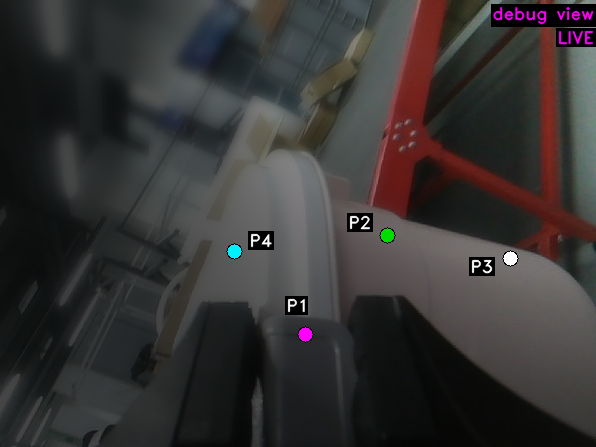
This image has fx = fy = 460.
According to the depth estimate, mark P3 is 24.8cm from the camera.
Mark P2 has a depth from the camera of 21.0cm.
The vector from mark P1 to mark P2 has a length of 11.6cm.
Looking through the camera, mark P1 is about 10.2cm away.
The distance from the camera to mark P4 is 24.8cm.
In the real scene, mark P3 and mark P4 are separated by 14.8cm, point to point.
